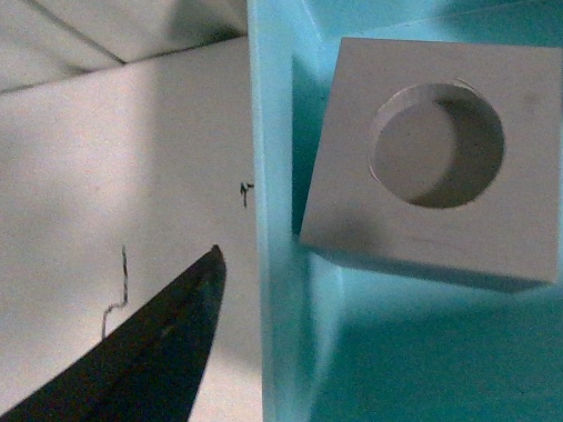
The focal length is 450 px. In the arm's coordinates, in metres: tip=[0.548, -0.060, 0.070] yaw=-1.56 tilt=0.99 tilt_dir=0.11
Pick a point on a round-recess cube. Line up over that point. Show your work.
Round-recess cube: pixel (436, 167)
Where the gripper would land: (399, 322)
Gap right in the image ≈ 0.018 m
Gap up in the image ≈ 0.049 m
Image right, in the arm's axes = (cos(yaw), sin(yaw)) = (cos(-1.56), sin(-1.56)) = (0.011, -1.000)
Image up, in the arm's axes = (-sin(yaw), cos(yaw)) = (1.000, 0.011)
Move = gap right × image right + gap up × image up = 0.018 × (0.011, -1.000) + 0.049 × (1.000, 0.011) = (0.049, -0.017) m
New position = tip + move = (0.548, -0.060) + (0.049, -0.017) = (0.597, -0.077) m
Length of the move = √(0.049² + (-0.017)²) = 0.052 m
Lined up to begin with (within 0.02 m)? 0.052 ≥ 0.02, so no
